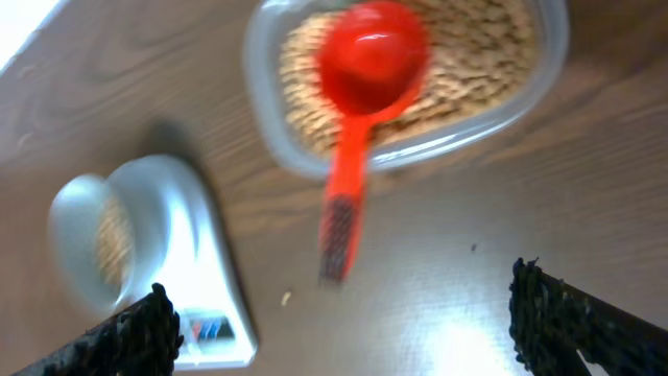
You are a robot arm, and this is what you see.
<question>does the spot at (92,301) sit closer to the lens than the spot at (627,29) does</question>
<answer>No</answer>
<question>does the spot at (199,159) sit closer to the lens than the spot at (366,346) does</question>
<answer>No</answer>
<question>does the spot at (112,57) sit closer to the lens than the spot at (412,81) does</question>
<answer>No</answer>
